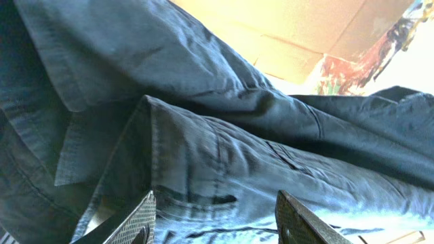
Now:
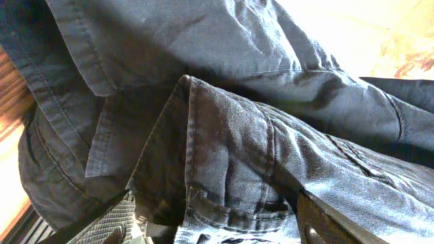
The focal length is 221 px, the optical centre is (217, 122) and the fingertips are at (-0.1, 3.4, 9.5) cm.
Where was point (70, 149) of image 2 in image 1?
[40, 161]
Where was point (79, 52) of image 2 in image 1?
[57, 73]
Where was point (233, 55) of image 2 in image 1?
[188, 75]
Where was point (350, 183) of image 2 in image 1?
[280, 175]
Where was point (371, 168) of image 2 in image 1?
[296, 164]
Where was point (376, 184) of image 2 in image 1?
[298, 175]
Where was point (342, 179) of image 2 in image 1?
[274, 172]
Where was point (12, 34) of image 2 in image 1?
out of view
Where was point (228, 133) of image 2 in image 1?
[185, 143]
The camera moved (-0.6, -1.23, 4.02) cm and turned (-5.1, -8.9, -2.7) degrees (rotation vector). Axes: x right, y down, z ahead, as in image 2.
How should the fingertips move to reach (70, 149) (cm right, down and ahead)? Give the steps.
Same point in image 1: (40, 161)
Lens distortion: small
Without the rotation = (40, 161) rotated by (5.1, 8.9, 2.7) degrees = (91, 131)
Shift in x = 91 − 70 = 21 px
Pixels from centre = 91 − 217 = -126 px
Depth = (focal length × move right − pixels from centre × move ahead) ÷ shift = (221 × (-0.6) − (-126) × 4.02) ÷ 21 = (-132.6 − (-506.52)) ÷ 21 = 373.92 ÷ 21 = 17.8 cm
Right of the camera ≈ -12.0 cm
Down from the camera ≈ 2.2 cm
Offset = (right, down, depth) − fingertips = (-12.0, 2.2, 17.8) − (-0.1, 3.4, 9.5) = (-11.9, -1.2, 8.3) cm
If I closed now, would that point be between the fingertips? no
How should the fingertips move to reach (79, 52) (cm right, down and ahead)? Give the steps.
Same point in image 1: (57, 73)
Lens distortion: small
Without the rotation = (57, 73) rotated by (5.1, 8.9, 2.7) degrees = (104, 51)
Shift in x = 104 − 79 = 25 px
Pixels from centre = 104 − 217 = -113 px
Depth = (focal length × move right − pixels from centre × move ahead) ÷ shift = (221 × (-0.6) − (-113) × 4.02) ÷ 25 = (-132.6 − (-454.26)) ÷ 25 = 321.66 ÷ 25 = 12.9 cm
Right of the camera = (x − centre x) × depth ÷ focal length = (79 − 217) × 12.9 ÷ 221 = -8.1 cm
Down from the camera = (y − centre y) × depth ÷ focal length = (52 − 122) × 12.9 ÷ 221 = -4.1 cm
Offset = (right, down, depth) − fingertips = (-8.1, -4.1, 12.9) − (-0.1, 3.4, 9.5) = (-8.0, -7.5, 3.4) cm
If I closed now, would that point be between the fingertips? no
